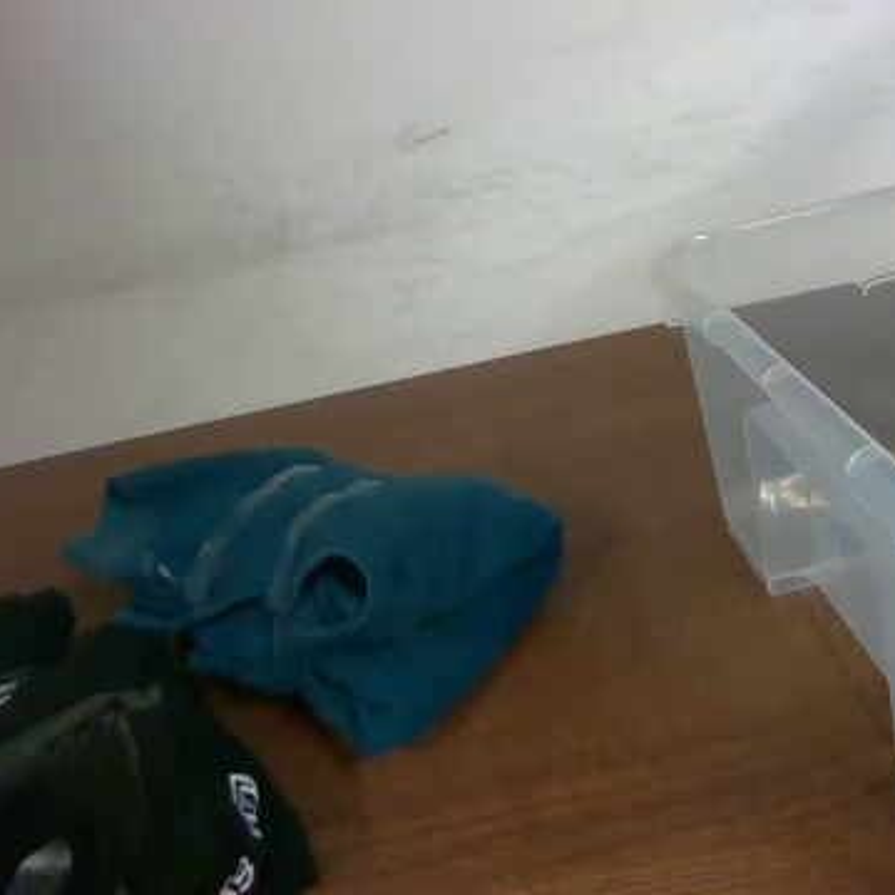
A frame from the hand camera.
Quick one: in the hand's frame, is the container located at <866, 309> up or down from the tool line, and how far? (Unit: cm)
Down: 3.2 cm
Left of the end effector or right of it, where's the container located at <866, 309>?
Right
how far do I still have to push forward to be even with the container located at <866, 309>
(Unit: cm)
28.9 cm
